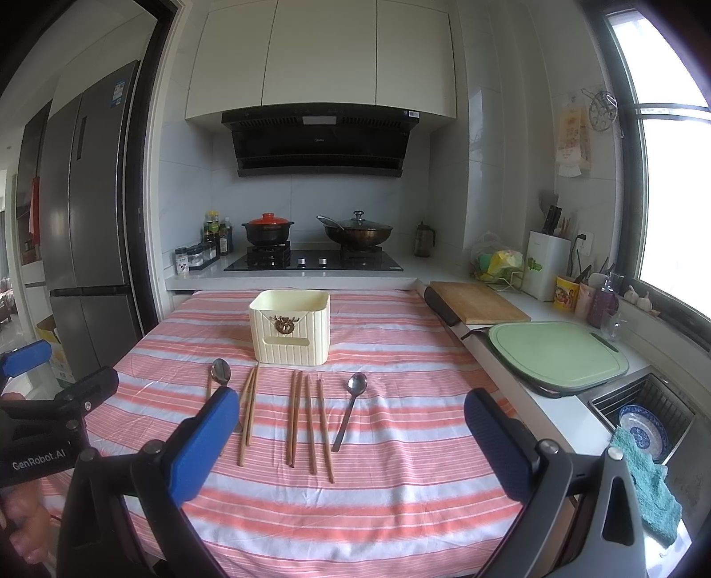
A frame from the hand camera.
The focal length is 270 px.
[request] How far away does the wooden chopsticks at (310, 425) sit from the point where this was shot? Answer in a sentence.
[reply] The wooden chopsticks at (310, 425) has a depth from the camera of 0.397 m.
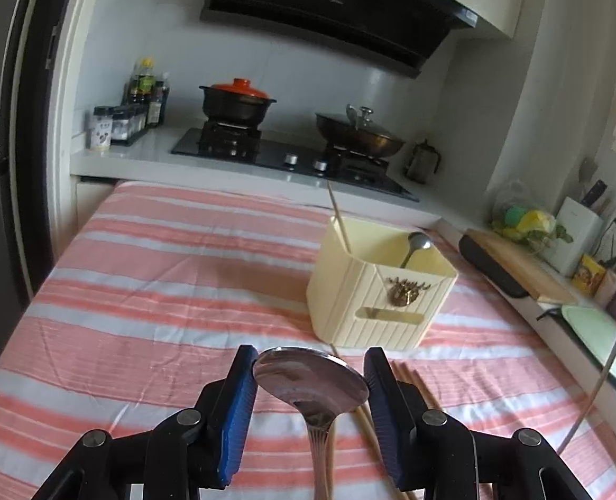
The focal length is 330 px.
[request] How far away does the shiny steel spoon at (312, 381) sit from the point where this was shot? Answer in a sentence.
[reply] The shiny steel spoon at (312, 381) has a depth from the camera of 0.112 m.
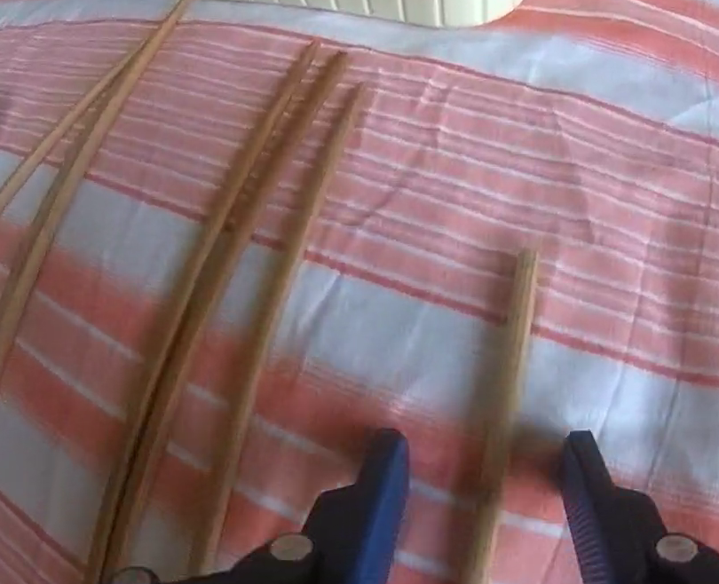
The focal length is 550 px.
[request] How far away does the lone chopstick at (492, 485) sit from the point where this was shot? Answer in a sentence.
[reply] The lone chopstick at (492, 485) has a depth from the camera of 0.116 m.
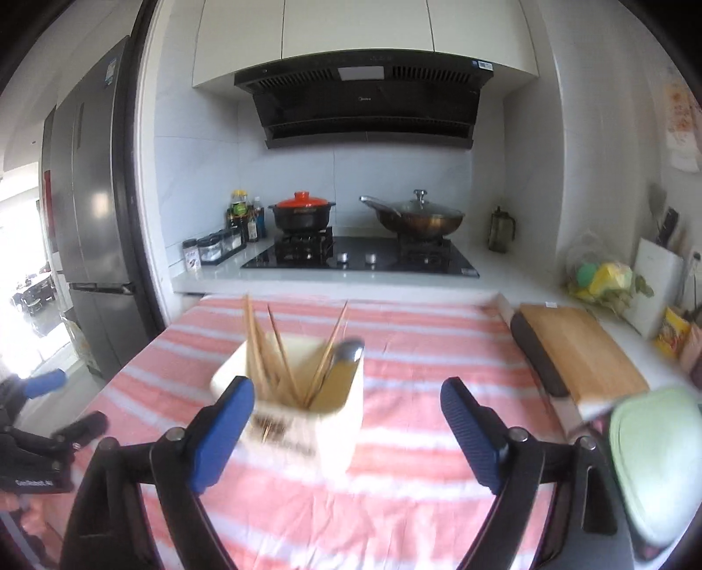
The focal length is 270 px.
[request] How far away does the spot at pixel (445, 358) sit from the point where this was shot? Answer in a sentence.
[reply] The spot at pixel (445, 358) has a depth from the camera of 0.487 m.
